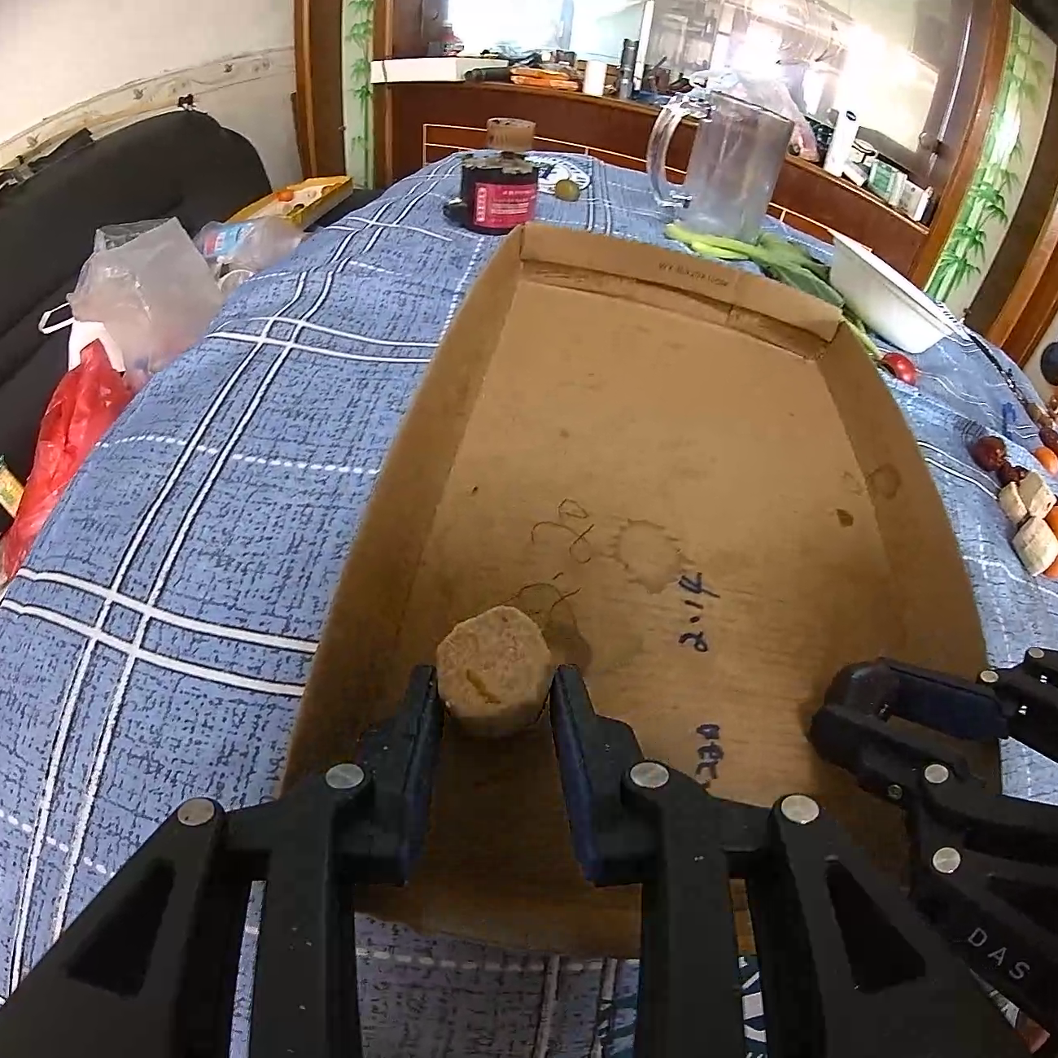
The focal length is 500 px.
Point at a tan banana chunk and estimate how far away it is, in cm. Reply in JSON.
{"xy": [491, 671], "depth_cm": 10.5}
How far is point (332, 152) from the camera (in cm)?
99.9
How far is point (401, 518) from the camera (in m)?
0.140
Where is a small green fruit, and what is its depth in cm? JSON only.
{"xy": [566, 188], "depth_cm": 37.0}
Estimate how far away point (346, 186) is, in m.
0.875
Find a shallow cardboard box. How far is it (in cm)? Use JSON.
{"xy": [662, 391], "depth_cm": 21.3}
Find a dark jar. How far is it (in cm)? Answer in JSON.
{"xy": [500, 190], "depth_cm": 28.4}
